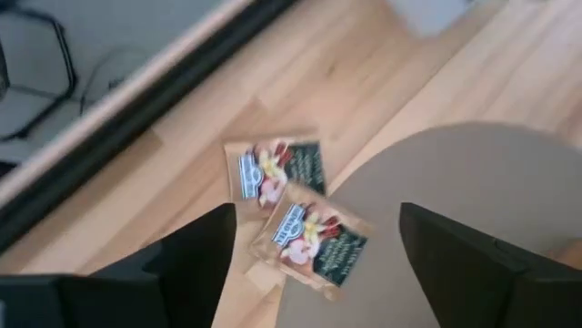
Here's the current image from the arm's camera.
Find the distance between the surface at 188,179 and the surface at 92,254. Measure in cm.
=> Approx. 8.7 cm
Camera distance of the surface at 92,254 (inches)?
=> Approx. 8.4 in
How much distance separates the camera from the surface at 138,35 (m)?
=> Approx. 0.811 m
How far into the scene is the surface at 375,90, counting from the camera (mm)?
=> Approx. 256 mm
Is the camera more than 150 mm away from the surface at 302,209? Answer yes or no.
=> Yes
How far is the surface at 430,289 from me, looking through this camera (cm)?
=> Approx. 8.8 cm
